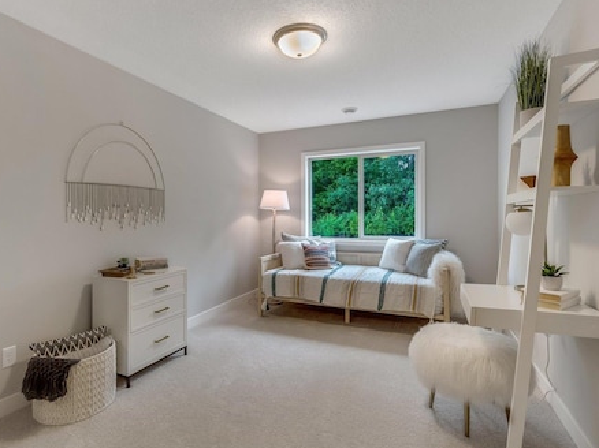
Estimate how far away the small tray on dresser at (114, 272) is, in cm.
248.4
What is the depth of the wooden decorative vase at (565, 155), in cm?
158.8
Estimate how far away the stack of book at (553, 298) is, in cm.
153.9
